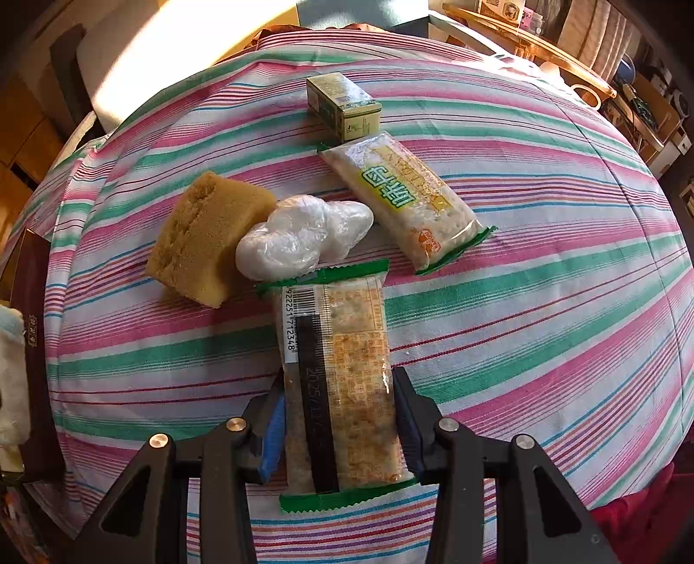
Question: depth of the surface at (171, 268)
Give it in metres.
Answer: 0.116 m.

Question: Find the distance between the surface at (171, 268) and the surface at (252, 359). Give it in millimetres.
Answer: 63 mm.

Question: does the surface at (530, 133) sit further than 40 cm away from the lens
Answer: No.

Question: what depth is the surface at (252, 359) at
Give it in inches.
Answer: 5.0 in.

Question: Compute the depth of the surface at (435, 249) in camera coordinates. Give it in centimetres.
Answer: 12.3 cm.

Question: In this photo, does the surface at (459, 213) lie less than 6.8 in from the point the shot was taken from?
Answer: Yes.

